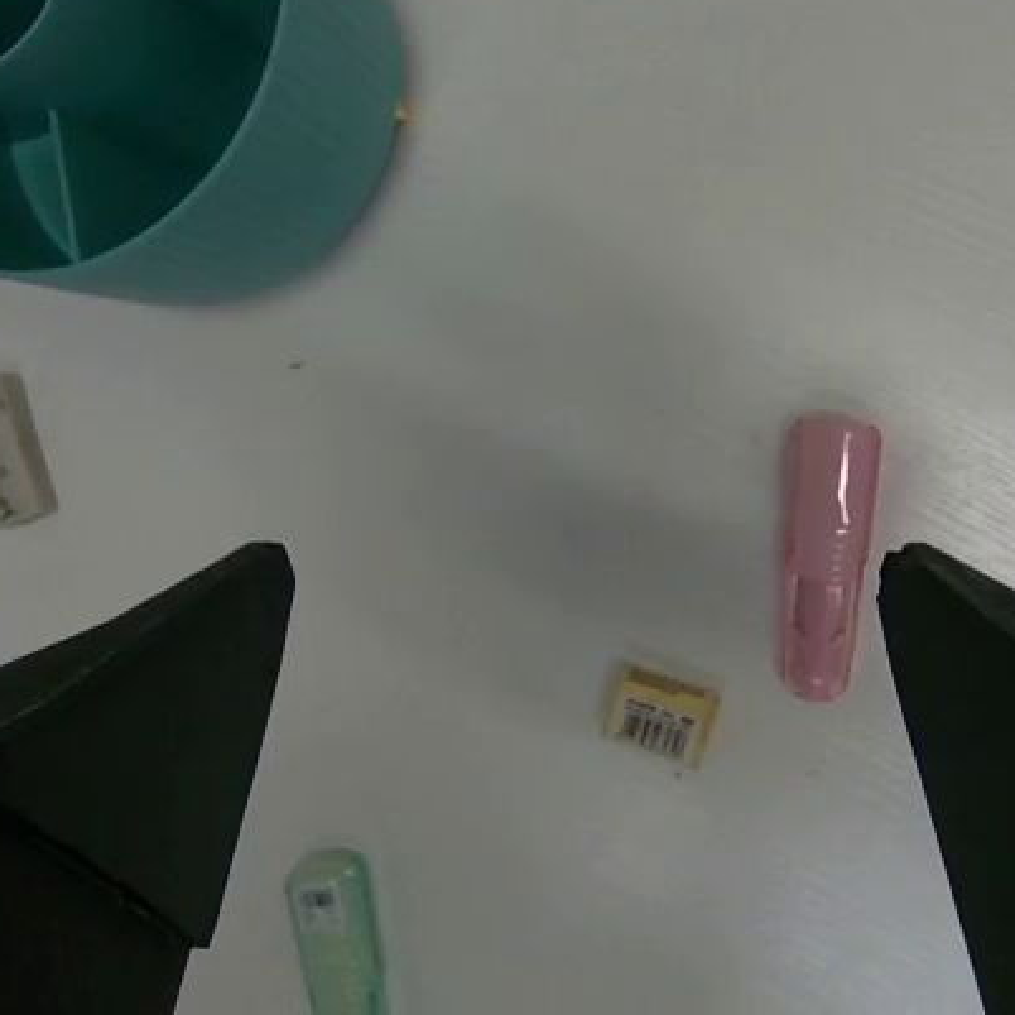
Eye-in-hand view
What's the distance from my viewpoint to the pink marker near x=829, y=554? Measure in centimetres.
29 centimetres.
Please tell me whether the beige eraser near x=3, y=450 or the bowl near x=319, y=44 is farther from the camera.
The beige eraser.
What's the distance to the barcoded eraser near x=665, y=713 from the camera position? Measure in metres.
0.30 metres.
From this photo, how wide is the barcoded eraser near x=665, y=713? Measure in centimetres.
2 centimetres.
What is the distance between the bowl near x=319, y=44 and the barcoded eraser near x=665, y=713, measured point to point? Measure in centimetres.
21 centimetres.
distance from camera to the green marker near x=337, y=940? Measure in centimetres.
32 centimetres.
